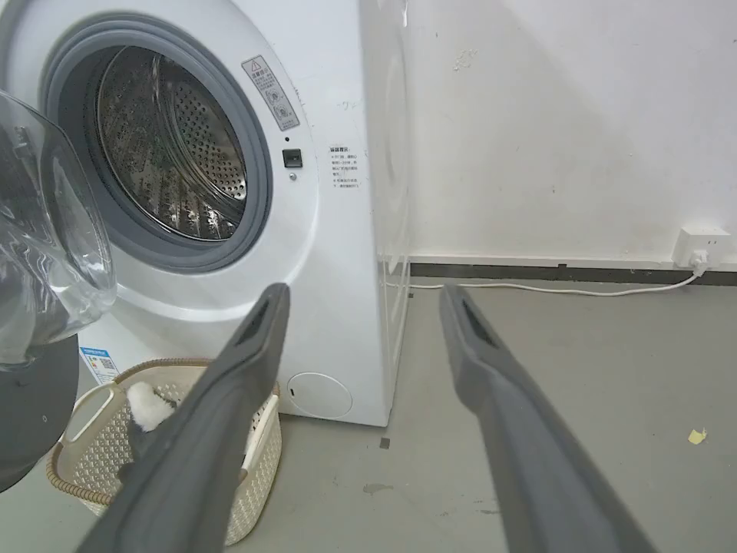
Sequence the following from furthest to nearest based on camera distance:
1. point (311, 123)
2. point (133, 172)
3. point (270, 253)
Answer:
point (133, 172), point (270, 253), point (311, 123)

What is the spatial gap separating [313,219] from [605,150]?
2.398 ft

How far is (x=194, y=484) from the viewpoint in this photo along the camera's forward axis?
60mm

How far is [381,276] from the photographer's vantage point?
1.664 ft

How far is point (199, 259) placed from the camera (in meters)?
0.553

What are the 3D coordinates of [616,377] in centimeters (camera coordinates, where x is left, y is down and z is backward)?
(-47.8, 19.5, -73.6)

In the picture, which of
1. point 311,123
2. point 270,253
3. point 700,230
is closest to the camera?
point 311,123

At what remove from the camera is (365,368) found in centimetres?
57.5

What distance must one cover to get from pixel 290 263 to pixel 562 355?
60.9 cm

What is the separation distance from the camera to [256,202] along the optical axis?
0.479 m

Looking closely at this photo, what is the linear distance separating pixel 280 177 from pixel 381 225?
0.462 feet

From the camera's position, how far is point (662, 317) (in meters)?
0.870

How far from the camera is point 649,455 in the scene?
1.961 feet

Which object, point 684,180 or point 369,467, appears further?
point 684,180

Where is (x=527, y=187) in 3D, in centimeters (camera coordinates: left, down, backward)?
(-37.8, -21.5, -91.1)

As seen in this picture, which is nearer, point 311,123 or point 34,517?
point 311,123

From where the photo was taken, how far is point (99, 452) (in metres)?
0.562

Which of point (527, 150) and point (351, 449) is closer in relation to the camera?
point (351, 449)

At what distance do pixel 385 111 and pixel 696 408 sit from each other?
28.76 inches

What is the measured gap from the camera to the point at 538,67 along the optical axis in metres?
0.784

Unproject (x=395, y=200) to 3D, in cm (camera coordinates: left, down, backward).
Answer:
(-4.6, -13.2, -65.2)

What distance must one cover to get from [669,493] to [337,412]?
1.669ft

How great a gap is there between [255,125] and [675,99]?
0.857 meters
